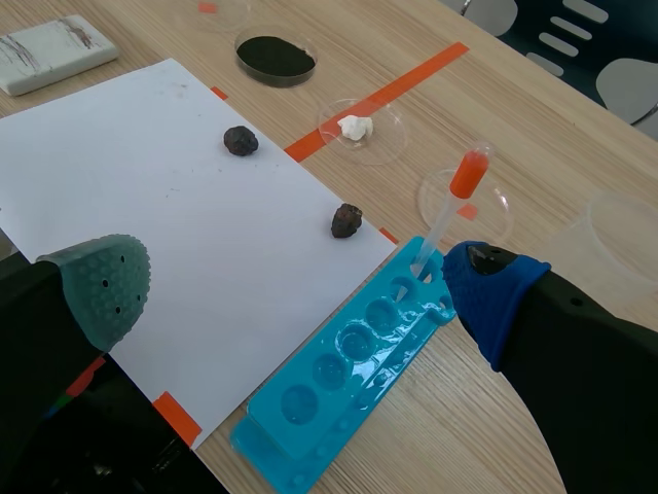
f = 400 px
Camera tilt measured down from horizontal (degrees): 58
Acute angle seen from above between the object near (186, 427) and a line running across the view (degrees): 42
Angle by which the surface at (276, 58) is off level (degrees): 2
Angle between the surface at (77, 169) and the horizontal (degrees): 1
